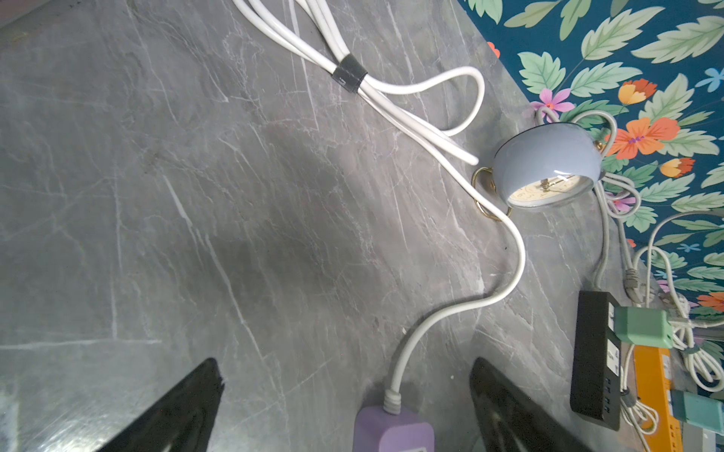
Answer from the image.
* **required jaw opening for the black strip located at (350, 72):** 23 millimeters
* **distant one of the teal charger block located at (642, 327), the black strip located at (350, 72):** The teal charger block
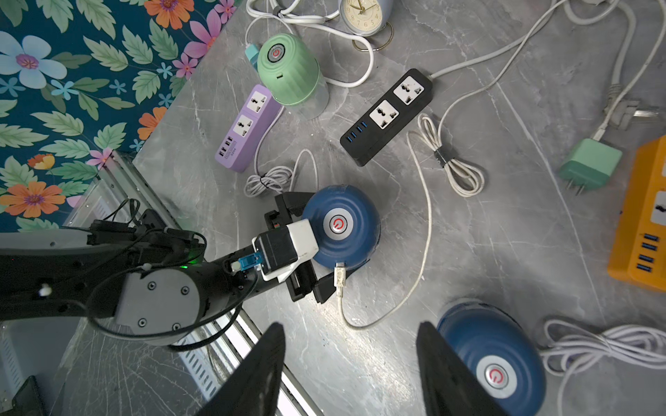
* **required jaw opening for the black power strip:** 57 millimeters
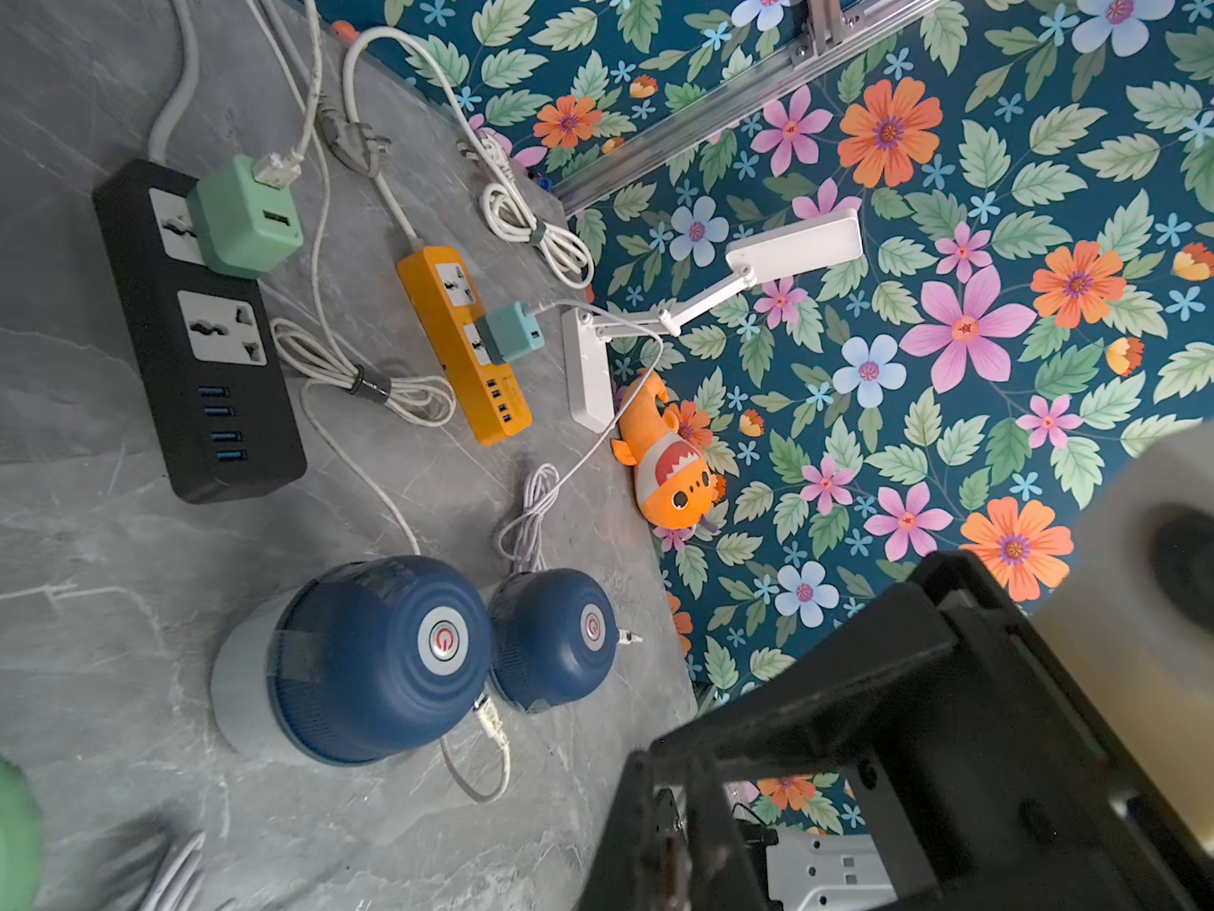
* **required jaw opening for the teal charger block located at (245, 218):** 51 millimeters
